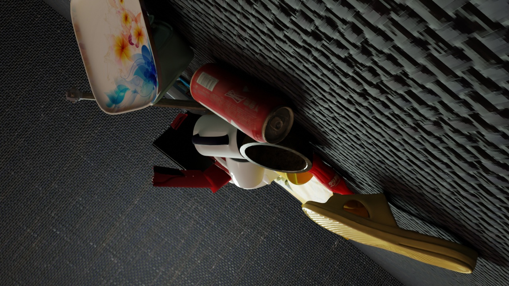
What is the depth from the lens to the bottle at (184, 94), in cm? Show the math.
Edge pixels: (175, 81), (212, 113)
Actual span across the line of sight ≈ 13.9 cm
Span in the image = √((212 - 175)² + (113 - 81)²) = 49 px
Focal length ≈ 360 px
Depth = focal length × actual span / span in the image = 360 × 13.9 / 49 = 102.1 cm
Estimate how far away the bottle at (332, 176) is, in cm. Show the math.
Edge pixels: (313, 156), (353, 194)
Actual span across the line of sight ≈ 10.1 cm
Span in the image = √((353 - 313)² + (194 - 156)²) = 55 px
Depth = focal length × actual span / span in the image = 360 × 10.1 / 55 = 66.1 cm
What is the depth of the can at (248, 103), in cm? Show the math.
Edge pixels: (196, 70), (289, 132)
Actual span across the line of sight ≈ 16.1 cm
Span in the image = √((289 - 196)² + (132 - 70)²) = 112 px
Depth = focal length × actual span / span in the image = 360 × 16.1 / 112 = 51.8 cm
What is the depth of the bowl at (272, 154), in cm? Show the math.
Edge pixels: (248, 160), (307, 141)
Actual span across the line of sight ≈ 10.4 cm
Span in the image = √((307 - 248)² + (160 - 141)²) = 62 px
Depth = focal length × actual span / span in the image = 360 × 10.4 / 62 = 60.4 cm
